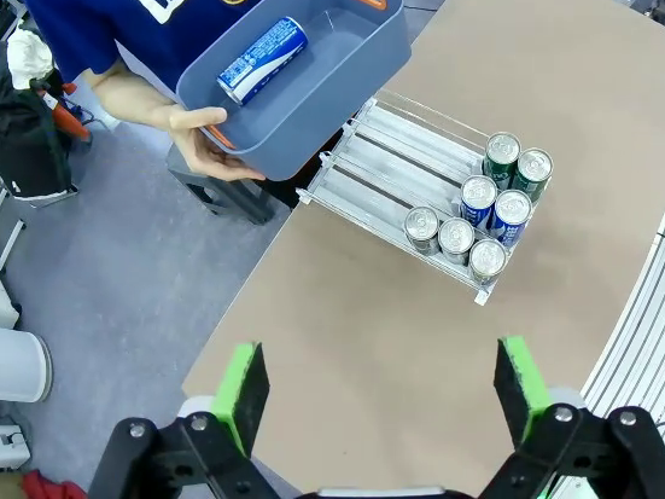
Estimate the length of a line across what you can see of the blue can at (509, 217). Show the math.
Real size: about 4.8 cm
Edge pixels: (494, 211), (525, 224)
Size in pixels = sqrt((525 - 494)^2 + (224 - 211)^2) = 34 px
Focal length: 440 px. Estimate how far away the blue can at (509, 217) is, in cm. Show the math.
Depth = focal length * real size / size in pixels = 440 * 4.8 / 34 = 62.1 cm
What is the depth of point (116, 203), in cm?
191.5
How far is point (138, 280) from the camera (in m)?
1.762
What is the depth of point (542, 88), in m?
0.782
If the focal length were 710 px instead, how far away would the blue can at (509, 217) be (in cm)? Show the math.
Depth = focal length * real size / size in pixels = 710 * 4.8 / 34 = 100.2 cm
